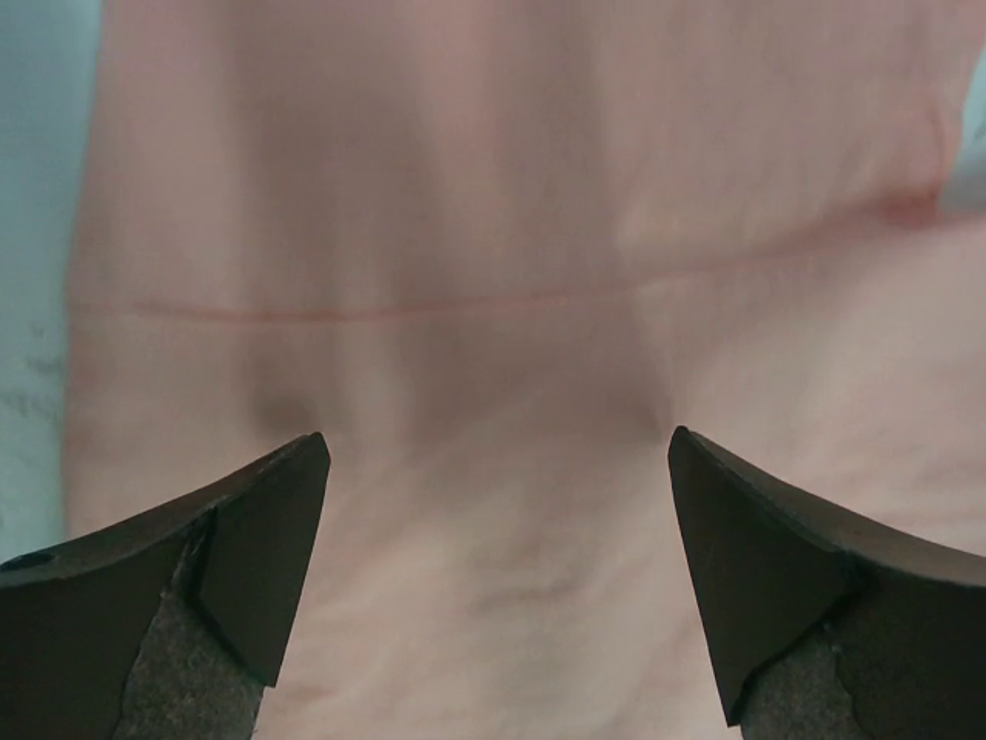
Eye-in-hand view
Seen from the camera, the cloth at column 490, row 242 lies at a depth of 14.9 centimeters.
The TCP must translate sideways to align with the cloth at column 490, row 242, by 0.1 centimeters to the left.
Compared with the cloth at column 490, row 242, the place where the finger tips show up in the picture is lower.
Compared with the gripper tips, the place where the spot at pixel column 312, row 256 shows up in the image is higher.
